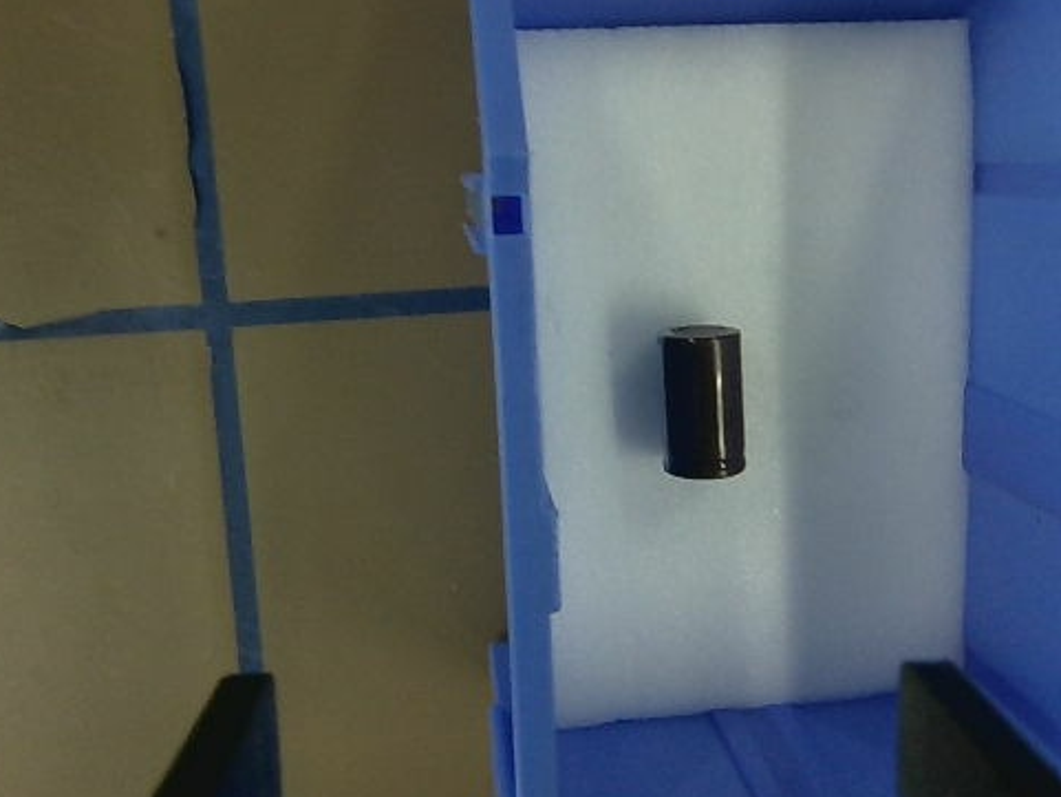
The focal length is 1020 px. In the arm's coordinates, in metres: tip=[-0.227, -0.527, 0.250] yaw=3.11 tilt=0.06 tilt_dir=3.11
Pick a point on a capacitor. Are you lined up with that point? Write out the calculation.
Capacitor: at (702, 356)
Where the gripper would land: (519, 475)
Offset right in the image ~ 0.073 m
Offset up in the image ~ 0.020 m
Image right, in the arm's axes = (cos(yaw), sin(yaw)) = (cos(3.11), sin(3.11)) = (-1.000, 0.032)
Image up, in the arm's axes = (-sin(yaw), cos(yaw)) = (-0.032, -1.000)
Move = offset right * image right + offset up * image up = 0.073 * (-1.000, 0.032) + 0.020 * (-0.032, -1.000) = (-0.074, -0.018) m
Target = tip + move = (-0.227, -0.527) + (-0.074, -0.018) = (-0.301, -0.545) m
Distance to move = sqrt((-0.074)**2 + (-0.018)**2) = 0.076 m
Lined up (within 0.02 m)? 0.076 >= 0.02, so no
